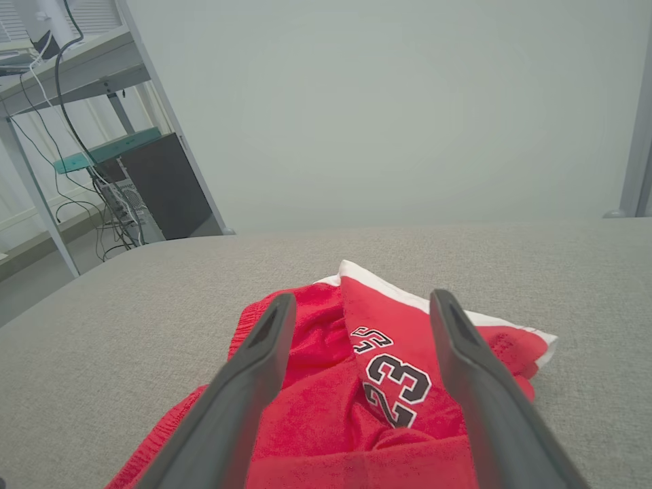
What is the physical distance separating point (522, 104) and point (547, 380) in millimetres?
524

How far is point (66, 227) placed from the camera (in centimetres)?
200.1

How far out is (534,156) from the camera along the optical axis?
0.579 meters

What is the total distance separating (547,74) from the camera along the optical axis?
51.9cm

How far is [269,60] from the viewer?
2.312 ft

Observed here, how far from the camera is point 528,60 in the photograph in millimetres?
522

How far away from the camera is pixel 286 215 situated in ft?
2.897

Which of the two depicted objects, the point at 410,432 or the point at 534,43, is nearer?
the point at 410,432

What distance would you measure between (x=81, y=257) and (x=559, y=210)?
86.03 inches

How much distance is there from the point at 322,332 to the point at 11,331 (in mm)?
475

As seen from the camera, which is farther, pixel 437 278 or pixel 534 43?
pixel 534 43

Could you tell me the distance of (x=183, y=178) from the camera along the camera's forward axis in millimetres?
1742

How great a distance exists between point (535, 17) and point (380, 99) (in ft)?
0.887

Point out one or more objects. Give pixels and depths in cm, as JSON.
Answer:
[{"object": "dark cabinet", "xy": [158, 187], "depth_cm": 156.8}, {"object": "desk", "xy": [96, 59], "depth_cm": 93.9}]

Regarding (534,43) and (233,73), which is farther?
(233,73)

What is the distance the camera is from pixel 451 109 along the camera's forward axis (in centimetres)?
60.4

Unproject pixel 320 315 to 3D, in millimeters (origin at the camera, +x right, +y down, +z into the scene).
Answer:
(-4, 54, 251)

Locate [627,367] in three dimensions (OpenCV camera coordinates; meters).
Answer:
(0.182, 0.074, 0.178)
